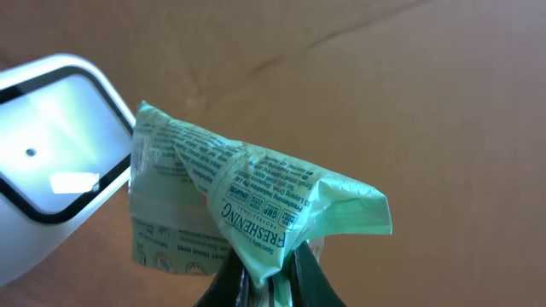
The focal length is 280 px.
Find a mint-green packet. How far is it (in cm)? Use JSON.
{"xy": [281, 201], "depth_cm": 7.9}
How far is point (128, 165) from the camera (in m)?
0.20
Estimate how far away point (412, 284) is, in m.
0.46
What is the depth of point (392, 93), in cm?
27.8
